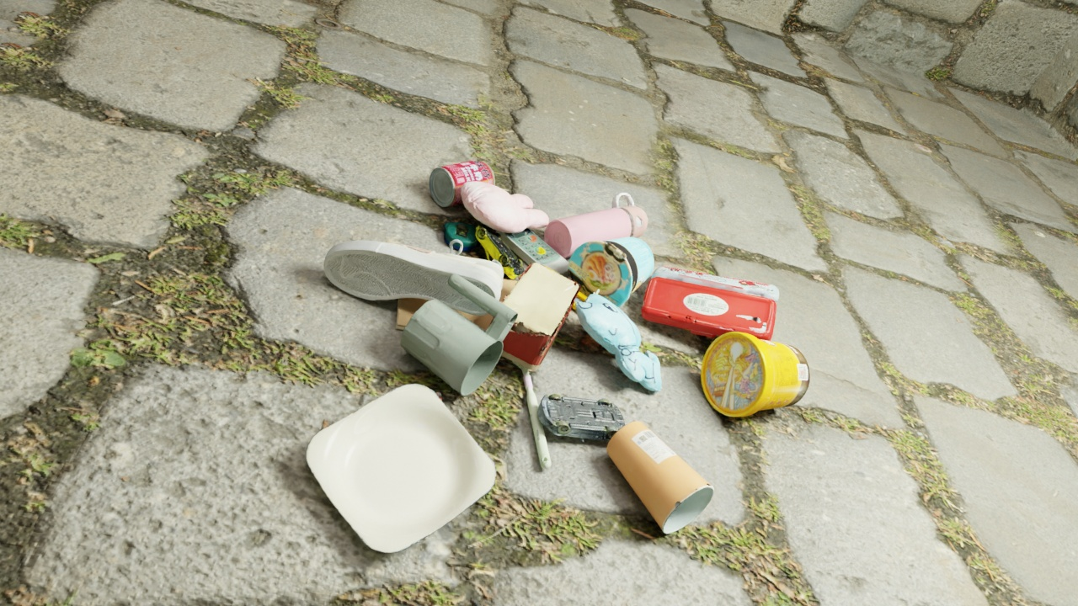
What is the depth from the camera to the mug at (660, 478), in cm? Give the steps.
Opposite edges: (626, 424), (694, 519)
True span across the line of sight ≈ 14.1 cm
Span in pixels = √((694 - 626)² + (519 - 424)²) = 117 px
Focal length ≈ 770 px
Distance from the camera = focal length · true span / span in pixels = 770 · 14.1 / 117 = 92.8 cm
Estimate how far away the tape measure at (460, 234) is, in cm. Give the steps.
Opposite edges: (443, 236), (475, 236)
True span across the line of sight ≈ 5.0 cm
Span in pixels = 475 - 443 = 32 px
Distance from the camera = focal length · true span / span in pixels = 770 · 5.0 / 32 = 120.3 cm
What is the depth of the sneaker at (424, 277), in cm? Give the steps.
Opposite edges: (324, 263), (501, 288)
True span across the line of sight ≈ 24.1 cm
Span in pixels = √((501 - 324)² + (288 - 263)²) = 179 px
Distance from the camera = focal length · true span / span in pixels = 770 · 24.1 / 179 = 103.7 cm
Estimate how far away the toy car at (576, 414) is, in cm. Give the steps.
Opposite edges: (538, 413), (624, 423)
True span across the line of sight ≈ 11.0 cm
Span in pixels = √((624 - 538)² + (423 - 413)²) = 87 px
Distance from the camera = focal length · true span / span in pixels = 770 · 11.0 / 87 = 97.4 cm
